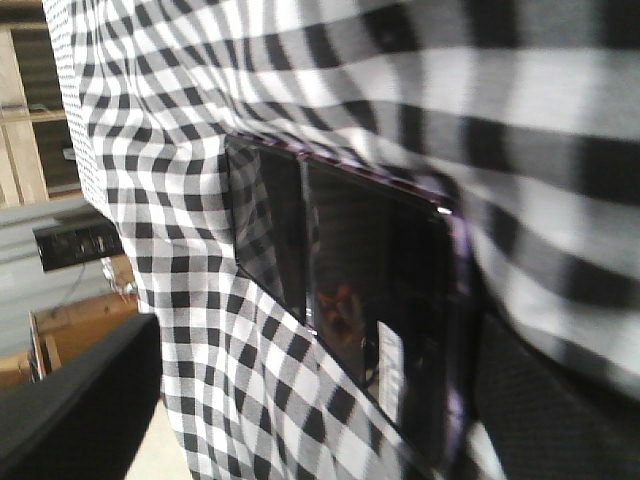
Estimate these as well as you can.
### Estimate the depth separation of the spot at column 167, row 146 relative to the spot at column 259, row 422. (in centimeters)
approx. 5.3 centimeters

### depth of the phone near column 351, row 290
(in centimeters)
approx. 16.1 centimeters

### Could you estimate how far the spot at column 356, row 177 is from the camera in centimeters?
approx. 14.6 centimeters

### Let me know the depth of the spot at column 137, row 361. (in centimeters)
approx. 10.4 centimeters

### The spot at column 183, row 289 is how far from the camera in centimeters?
approx. 28.2 centimeters

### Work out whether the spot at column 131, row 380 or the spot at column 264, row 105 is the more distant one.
the spot at column 264, row 105

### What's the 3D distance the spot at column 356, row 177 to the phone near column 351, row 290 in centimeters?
approx. 3.8 centimeters

